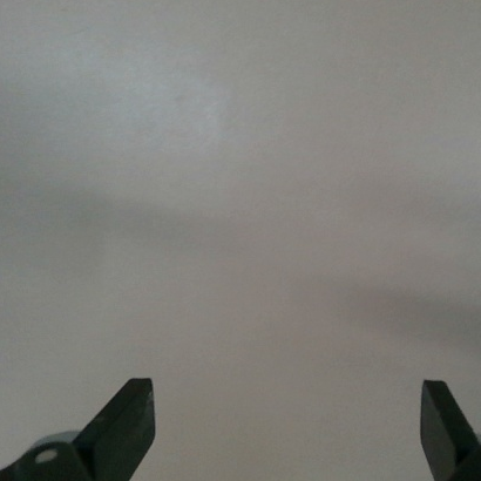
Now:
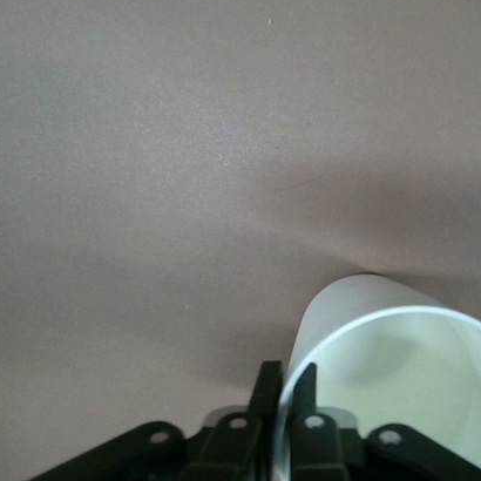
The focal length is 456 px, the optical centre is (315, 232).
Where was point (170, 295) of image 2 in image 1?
[5, 100]
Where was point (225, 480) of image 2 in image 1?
on the gripper
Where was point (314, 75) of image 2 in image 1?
out of view
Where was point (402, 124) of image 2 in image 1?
out of view
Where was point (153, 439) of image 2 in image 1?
on the gripper
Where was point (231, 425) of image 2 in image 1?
on the gripper
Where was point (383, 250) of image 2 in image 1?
[124, 70]
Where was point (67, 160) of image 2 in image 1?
out of view
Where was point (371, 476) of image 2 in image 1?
on the gripper
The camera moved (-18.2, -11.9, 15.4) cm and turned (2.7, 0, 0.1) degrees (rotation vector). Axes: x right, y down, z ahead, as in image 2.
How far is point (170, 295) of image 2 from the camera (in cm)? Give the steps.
Match in image 1: (5, 100)
Lens distortion: small
With the camera's turn undone = (5, 100) rotated by (-2.7, 0, -0.1) degrees = (9, 124)
Parallax in y = 124 − 295 = -171 px
Pixels from centre = 124 − 232 = -108 px
Depth = (focal length × move down − pixels from centre × move ahead) / parallax = (456 × (-11.9) − (-108) × 15.4) / (-171) = (-5426.4 − (-1663.2)) / (-171) = -3763.2 / (-171) = 22.0 cm
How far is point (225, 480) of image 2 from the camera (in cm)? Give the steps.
Match in image 1: it moves with the camera, so can't triangulate
Estimated depth ≈ 9.2 cm
